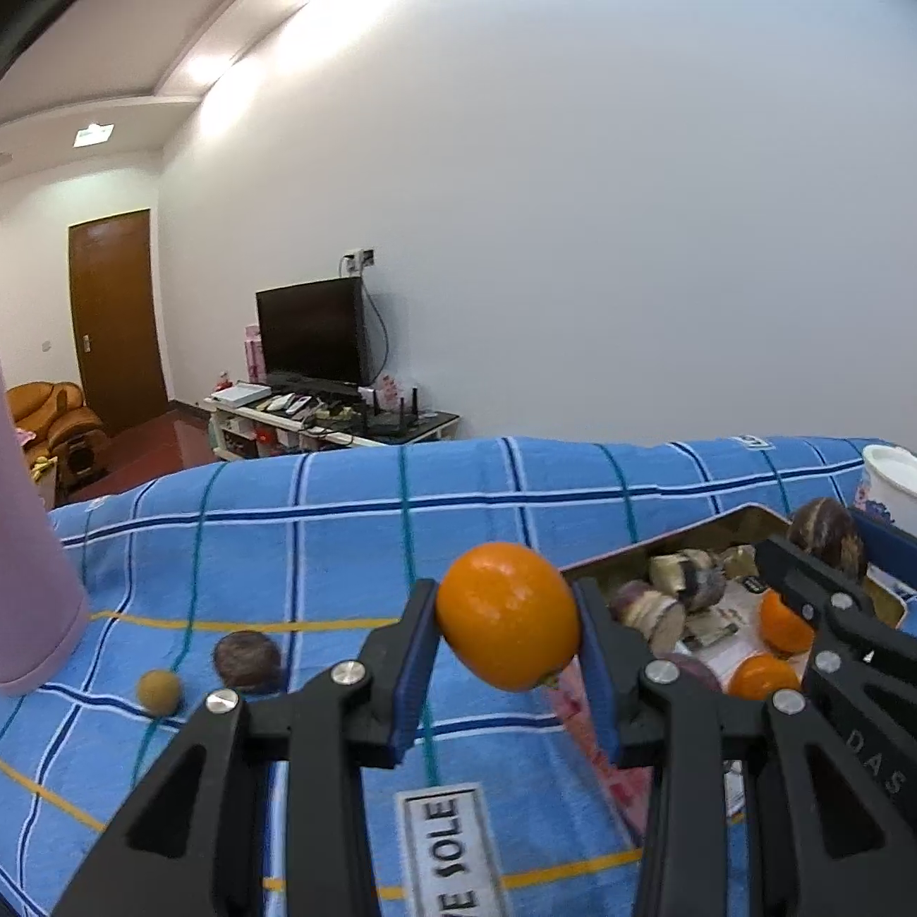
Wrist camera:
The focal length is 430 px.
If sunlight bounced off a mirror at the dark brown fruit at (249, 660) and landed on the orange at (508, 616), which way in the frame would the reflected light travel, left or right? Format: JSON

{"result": "right"}

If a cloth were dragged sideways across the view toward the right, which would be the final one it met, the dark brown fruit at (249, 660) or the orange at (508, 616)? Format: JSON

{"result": "the orange"}

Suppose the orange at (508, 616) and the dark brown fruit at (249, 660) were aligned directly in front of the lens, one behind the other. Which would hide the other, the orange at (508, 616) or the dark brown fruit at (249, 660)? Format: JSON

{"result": "the orange"}

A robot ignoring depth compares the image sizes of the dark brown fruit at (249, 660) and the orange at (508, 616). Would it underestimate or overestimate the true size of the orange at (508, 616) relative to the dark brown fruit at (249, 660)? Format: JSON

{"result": "overestimate"}

